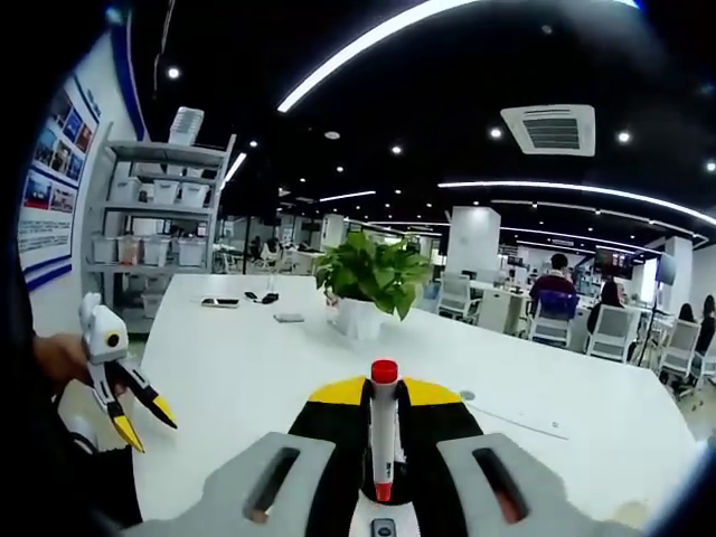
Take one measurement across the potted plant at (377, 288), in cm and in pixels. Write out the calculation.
True size ≈ 29.3 cm
Edges: (341, 243), (403, 319)
Size in the image = sqrt((403 - 341)^2 + (319 - 243)^2) = 98 px
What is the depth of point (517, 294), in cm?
270.5
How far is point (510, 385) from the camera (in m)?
0.475
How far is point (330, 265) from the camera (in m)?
0.712
